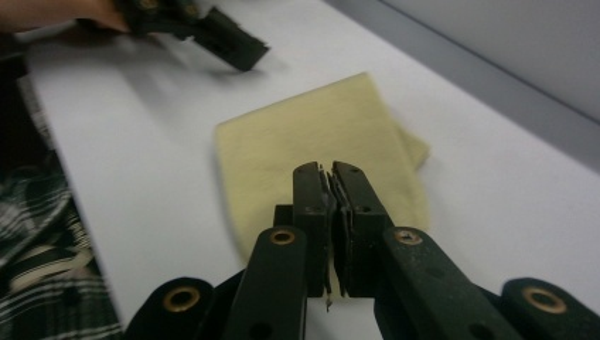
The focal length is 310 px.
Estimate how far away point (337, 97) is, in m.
0.16
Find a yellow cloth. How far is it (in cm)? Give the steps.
Pixel: (330, 125)
Edges: (222, 180), (426, 145)
Apparent size = √((426 - 222)² + (180 - 145)²) = 207 px
Physical size ≈ 10.1 cm
Distance from the camera = focal length · physical size / apparent size = 310 · 10.1 / 207 = 15.1 cm
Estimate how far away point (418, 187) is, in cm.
12.2
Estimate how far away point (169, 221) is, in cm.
15.2
